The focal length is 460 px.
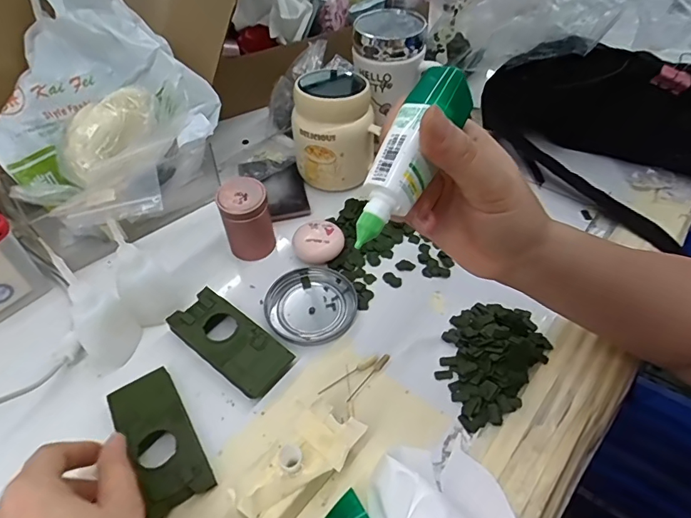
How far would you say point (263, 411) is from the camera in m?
0.352

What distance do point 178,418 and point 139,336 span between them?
97 millimetres

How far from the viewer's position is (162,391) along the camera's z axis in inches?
13.74

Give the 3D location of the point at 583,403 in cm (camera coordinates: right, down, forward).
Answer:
(17.7, 10.7, 34.5)

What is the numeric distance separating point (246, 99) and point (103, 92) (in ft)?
0.591

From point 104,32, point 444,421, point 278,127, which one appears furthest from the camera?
point 278,127

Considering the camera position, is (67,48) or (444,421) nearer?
(444,421)

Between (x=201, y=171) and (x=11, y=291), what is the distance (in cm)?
20.1

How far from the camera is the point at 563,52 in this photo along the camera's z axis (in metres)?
0.474

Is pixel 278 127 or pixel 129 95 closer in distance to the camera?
pixel 129 95

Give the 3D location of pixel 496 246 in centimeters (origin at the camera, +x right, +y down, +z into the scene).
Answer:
(8.4, -0.7, 25.9)

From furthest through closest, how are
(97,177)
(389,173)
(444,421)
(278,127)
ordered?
(278,127) → (97,177) → (444,421) → (389,173)

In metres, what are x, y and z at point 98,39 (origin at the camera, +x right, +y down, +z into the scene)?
(-0.240, -0.214, 0.453)

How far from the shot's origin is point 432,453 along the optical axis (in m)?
0.329

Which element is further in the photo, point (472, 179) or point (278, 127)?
point (278, 127)

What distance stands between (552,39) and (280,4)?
1.051ft

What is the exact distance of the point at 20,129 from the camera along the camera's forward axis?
0.432m

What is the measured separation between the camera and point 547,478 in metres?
0.315

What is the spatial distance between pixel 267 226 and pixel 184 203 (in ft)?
0.350

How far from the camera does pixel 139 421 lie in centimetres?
32.8

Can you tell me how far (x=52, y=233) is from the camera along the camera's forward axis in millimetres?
461

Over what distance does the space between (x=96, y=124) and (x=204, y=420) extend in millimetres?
267

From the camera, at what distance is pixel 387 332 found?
39.4 centimetres
